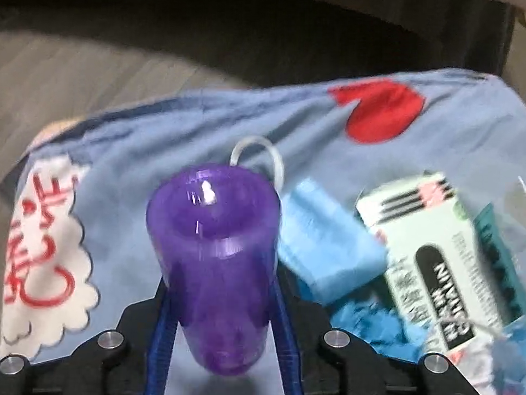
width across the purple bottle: 0.029 m
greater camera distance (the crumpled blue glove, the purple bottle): The crumpled blue glove
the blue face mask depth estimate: 0.166 m
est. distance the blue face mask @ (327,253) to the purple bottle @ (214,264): 0.107 m
